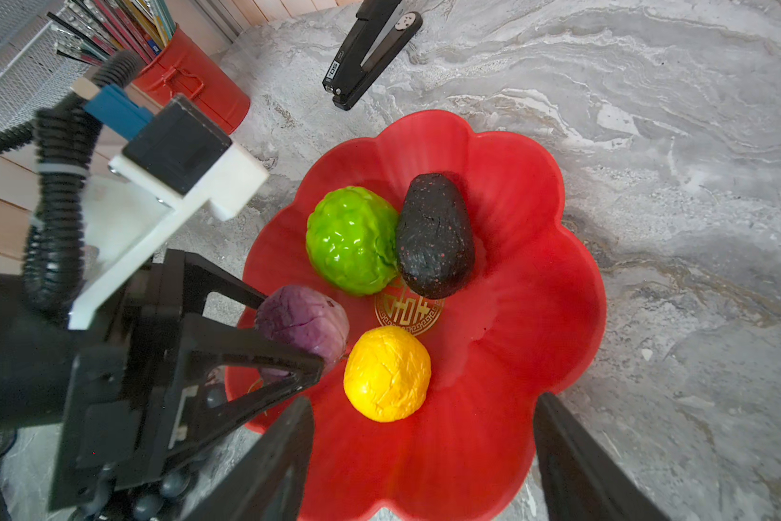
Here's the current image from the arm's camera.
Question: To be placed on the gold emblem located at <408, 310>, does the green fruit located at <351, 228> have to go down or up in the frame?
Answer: Down.

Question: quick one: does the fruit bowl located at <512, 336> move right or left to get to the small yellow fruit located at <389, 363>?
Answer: Left.

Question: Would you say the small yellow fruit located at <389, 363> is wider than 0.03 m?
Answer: Yes.

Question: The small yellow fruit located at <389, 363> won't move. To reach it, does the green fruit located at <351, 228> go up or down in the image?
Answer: Down.

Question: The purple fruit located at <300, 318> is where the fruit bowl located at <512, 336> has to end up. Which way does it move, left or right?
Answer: Left.

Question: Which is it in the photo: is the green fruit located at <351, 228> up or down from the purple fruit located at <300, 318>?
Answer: Up.

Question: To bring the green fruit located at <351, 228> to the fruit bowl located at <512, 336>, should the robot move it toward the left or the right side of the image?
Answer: Right.

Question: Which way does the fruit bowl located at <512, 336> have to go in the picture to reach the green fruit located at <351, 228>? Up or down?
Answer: Up.

